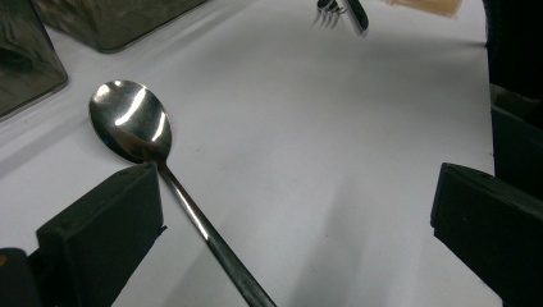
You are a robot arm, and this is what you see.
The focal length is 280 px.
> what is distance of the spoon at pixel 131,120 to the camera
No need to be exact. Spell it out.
fourteen centimetres
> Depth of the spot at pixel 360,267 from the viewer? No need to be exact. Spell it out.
thirteen centimetres
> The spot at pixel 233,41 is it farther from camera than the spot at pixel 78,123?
yes
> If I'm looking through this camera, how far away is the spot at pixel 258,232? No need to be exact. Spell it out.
thirteen centimetres
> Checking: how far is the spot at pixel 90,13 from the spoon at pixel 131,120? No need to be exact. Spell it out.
eight centimetres
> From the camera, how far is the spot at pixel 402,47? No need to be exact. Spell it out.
twenty-seven centimetres
